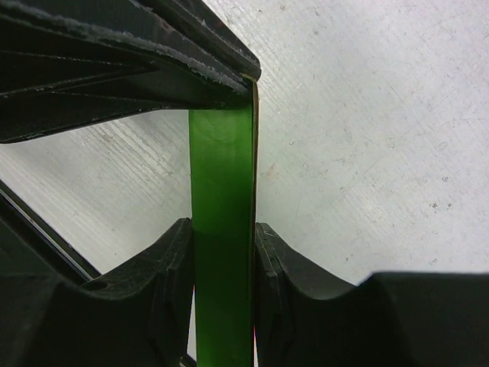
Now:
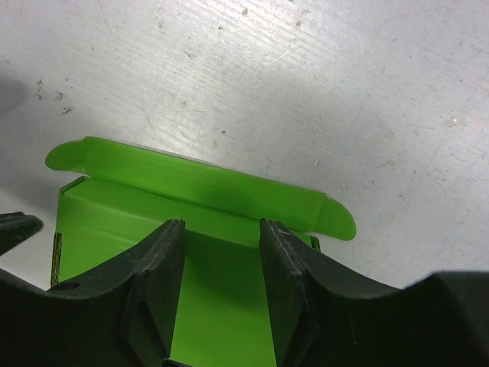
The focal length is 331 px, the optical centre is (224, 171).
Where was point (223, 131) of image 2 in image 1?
hidden
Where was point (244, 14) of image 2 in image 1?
[281, 9]
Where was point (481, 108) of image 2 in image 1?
[410, 142]
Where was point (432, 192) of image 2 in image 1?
[363, 192]
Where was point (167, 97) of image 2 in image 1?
hidden
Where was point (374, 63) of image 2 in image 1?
[356, 83]
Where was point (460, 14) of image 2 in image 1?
[418, 74]
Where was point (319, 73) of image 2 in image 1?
[318, 75]
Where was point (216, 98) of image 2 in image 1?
hidden
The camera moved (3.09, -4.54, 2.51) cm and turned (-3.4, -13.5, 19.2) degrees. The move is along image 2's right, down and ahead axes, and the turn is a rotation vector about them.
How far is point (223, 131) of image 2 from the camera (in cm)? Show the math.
Match in image 1: hidden, so can't triangulate
Estimated depth ~ 16.1 cm
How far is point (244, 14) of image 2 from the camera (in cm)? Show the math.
Match in image 1: (281, 9)
Lens distortion: small
With the camera's turn undone = (281, 9) rotated by (3.4, 13.5, -19.2) degrees = (301, -49)
Disparity in y = -49 - 14 = -63 px
Pixels from centre = -49 - 171 = -220 px
Depth = (focal length * move down - pixels from centre * move ahead) / disparity = (331 * (-4.54) - (-220) * 2.51) / (-63) = (-1502.74 - (-552.2)) / (-63) = -950.54 / (-63) = 15.1 cm
